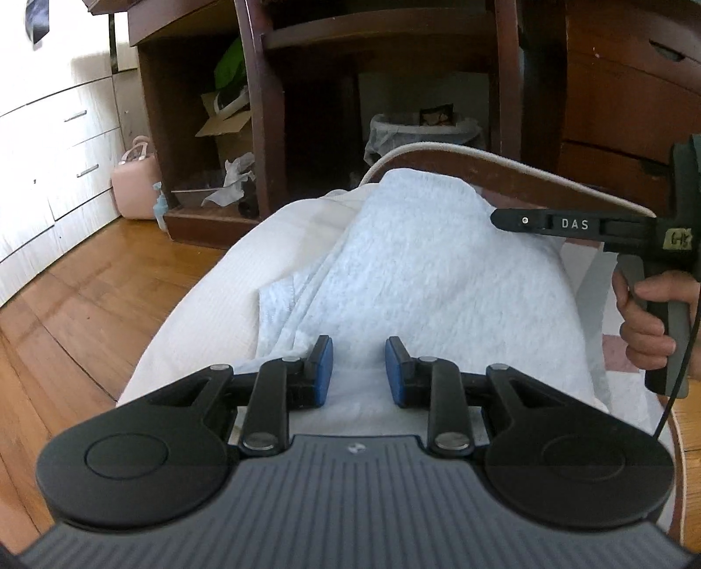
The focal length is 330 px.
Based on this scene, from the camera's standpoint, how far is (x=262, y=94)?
390 mm

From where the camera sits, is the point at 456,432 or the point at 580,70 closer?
the point at 456,432

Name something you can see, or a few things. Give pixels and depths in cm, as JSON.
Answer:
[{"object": "white garment", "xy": [210, 315], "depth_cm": 16.6}]

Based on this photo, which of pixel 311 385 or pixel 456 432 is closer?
pixel 456 432

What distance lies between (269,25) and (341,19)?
12.0cm

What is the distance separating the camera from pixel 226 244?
701 millimetres

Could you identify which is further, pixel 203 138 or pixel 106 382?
pixel 203 138

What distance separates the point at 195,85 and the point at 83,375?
74.4 centimetres

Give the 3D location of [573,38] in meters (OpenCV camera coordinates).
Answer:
(0.282, -0.300, 0.262)

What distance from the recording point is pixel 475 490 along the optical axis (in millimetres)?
45

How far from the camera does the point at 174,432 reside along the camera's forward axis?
0.057 meters

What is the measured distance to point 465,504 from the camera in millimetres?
42

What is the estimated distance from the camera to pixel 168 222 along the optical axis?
0.746 m

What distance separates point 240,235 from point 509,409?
675mm

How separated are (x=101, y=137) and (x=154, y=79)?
18.34 inches

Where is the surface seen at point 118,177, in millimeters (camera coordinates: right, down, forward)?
(-782, -321, 850)

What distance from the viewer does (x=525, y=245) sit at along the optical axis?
20.5 centimetres

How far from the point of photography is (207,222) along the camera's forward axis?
69.2cm
